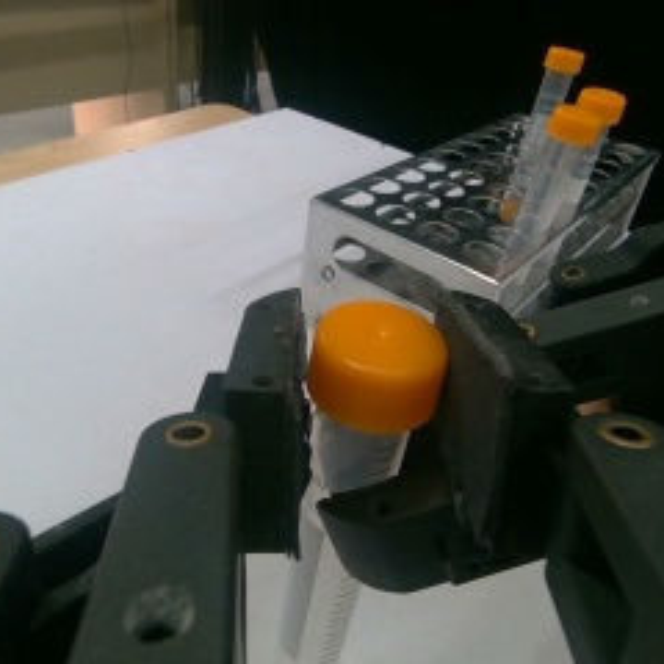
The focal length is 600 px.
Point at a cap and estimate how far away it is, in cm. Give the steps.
Location: (377, 344)
Edge pixels: (313, 351), (442, 383)
Apparent size = √((442 - 313)² + (383 - 351)²) = 133 px
Actual size ≈ 2.1 cm
Distance = focal length · actual size / apparent size = 600 · 2.1 / 133 = 9.5 cm
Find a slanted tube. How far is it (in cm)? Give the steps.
Location: (574, 125)
Edge pixels: (534, 251), (581, 109)
Apparent size = √((581 - 534)² + (251 - 109)²) = 150 px
Actual size ≈ 6.3 cm
Distance = focal length · actual size / apparent size = 600 · 6.3 / 150 = 25.2 cm
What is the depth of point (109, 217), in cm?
41.1
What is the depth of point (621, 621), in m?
0.064
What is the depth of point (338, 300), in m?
0.310
